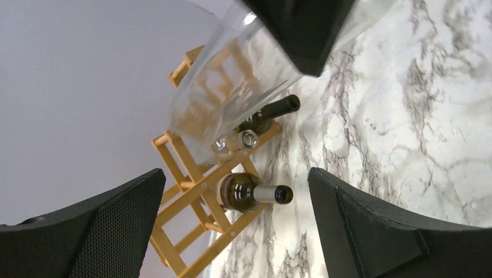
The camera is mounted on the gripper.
(1) Does the wine rack at <194, 185> fall outside a 600 mm radius around the gripper's fingertips?
(A) Yes
(B) No
Solution: B
(2) If the bottle at <241, 191> marks the destination, how far should the wine rack at <194, 185> travel left/right, up/down and forward/back as the camera sees it?
(A) left: 82 mm, down: 13 mm, forward: 9 mm
(B) right: 82 mm, down: 13 mm, forward: 9 mm
Solution: B
